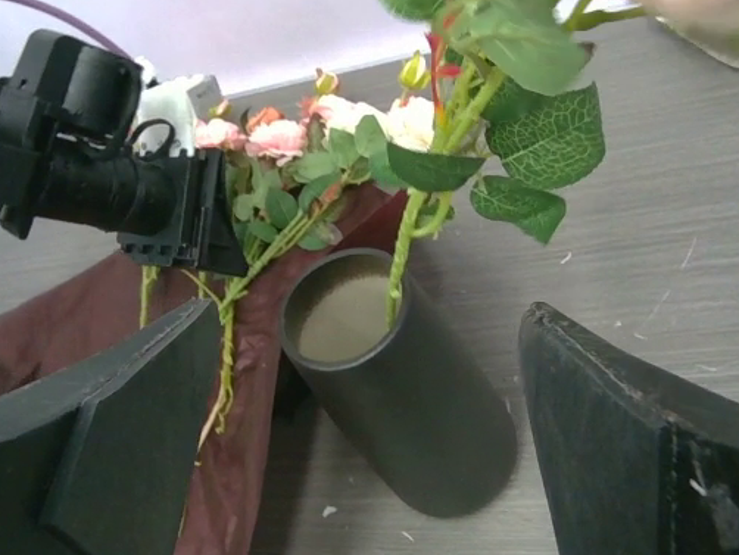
(1) What lateral offset separates the vase at (404, 392) from the gripper's fingertips? (in mm) Answer in JSON. Use signs: + is right.
Solution: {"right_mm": 16}
(2) From this vantage point, how far off is the vase at (404, 392)? (in mm) Answer in JSON.
Solution: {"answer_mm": 309}
